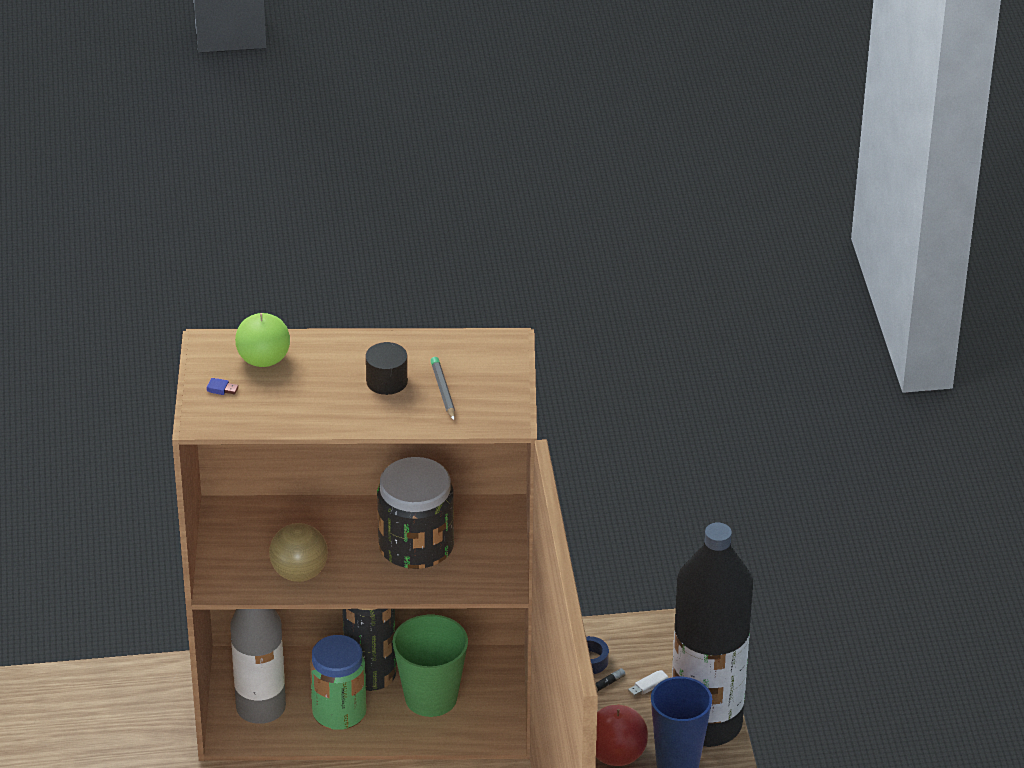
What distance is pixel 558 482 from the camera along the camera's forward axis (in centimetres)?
518.3

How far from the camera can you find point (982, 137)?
197.80 inches

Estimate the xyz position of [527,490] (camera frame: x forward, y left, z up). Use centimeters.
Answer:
(377.9, -1.8, -12.3)

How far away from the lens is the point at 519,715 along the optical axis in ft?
12.913

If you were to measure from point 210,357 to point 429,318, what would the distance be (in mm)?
1843

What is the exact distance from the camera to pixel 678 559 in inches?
198.88

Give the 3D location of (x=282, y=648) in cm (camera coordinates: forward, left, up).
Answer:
(388.0, 27.2, -31.3)

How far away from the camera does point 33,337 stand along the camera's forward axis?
5.446 m

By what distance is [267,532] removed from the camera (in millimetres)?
3810

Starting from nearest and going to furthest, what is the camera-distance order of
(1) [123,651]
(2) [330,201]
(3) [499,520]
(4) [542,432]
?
(3) [499,520]
(1) [123,651]
(4) [542,432]
(2) [330,201]

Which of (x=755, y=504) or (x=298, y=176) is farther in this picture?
(x=298, y=176)

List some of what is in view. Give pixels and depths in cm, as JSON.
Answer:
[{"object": "cup", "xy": [680, 721], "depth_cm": 378.5}, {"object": "cylinder", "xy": [386, 368], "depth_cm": 358.9}]

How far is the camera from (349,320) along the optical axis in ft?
17.995

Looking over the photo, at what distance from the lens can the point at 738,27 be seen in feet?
20.162

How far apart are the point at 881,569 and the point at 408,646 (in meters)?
1.302

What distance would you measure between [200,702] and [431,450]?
1.316 ft

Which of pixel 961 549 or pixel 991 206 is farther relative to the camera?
pixel 991 206

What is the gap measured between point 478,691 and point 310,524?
12.59 inches
